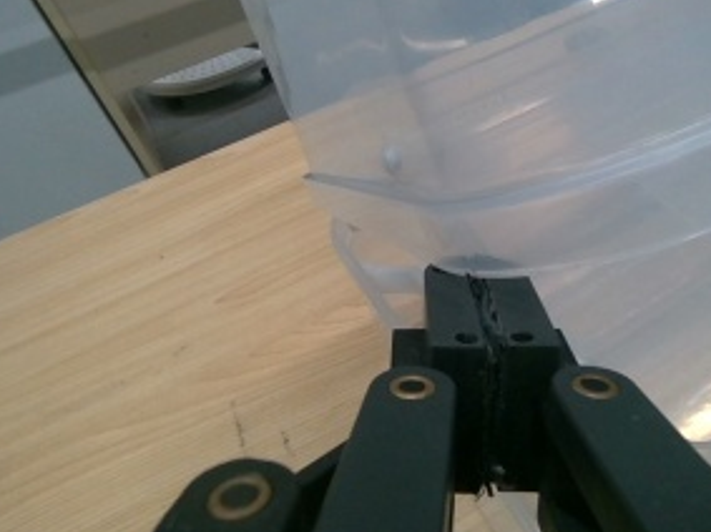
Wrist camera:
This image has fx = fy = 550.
front-most of the point at (x=141, y=520), the point at (x=33, y=1) ... The point at (x=141, y=520).
true distance the point at (x=141, y=520) to the point at (x=81, y=498) ... 39 millimetres.
distance camera to the point at (x=114, y=237) ... 438 millimetres.
the point at (x=33, y=1)–the point at (x=172, y=156) distance ... 621 millimetres.
viewer distance to the point at (x=154, y=257) ... 410 millimetres.
